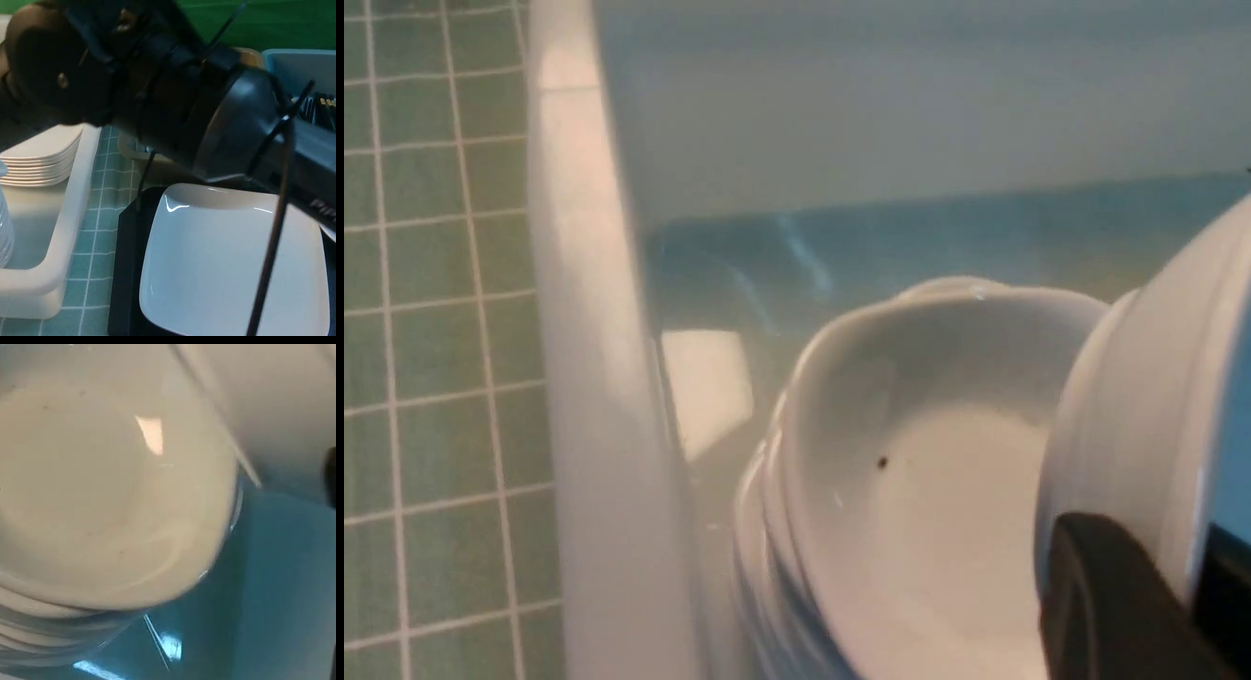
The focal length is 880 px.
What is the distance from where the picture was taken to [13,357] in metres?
0.33

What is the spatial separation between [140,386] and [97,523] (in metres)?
0.06

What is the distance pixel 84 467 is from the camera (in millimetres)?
331

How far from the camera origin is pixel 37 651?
341mm

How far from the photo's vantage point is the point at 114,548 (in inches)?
12.36

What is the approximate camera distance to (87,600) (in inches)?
11.48

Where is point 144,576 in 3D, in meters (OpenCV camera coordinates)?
(-0.008, 0.022, 0.305)

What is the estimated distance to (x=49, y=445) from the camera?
12.97 inches

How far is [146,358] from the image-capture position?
0.34m

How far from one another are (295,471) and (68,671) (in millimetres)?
238

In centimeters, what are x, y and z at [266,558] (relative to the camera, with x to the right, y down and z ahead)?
(5.2, 2.5, 48.3)

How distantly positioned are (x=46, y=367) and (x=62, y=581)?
0.09 meters

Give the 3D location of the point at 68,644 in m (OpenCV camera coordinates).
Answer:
(-0.037, 0.050, 0.331)

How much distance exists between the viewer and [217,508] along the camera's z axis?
1.057 feet

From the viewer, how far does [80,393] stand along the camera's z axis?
0.34 meters

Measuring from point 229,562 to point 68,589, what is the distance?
21.1 cm

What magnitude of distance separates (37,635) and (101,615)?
34 mm

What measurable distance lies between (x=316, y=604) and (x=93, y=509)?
0.15 meters
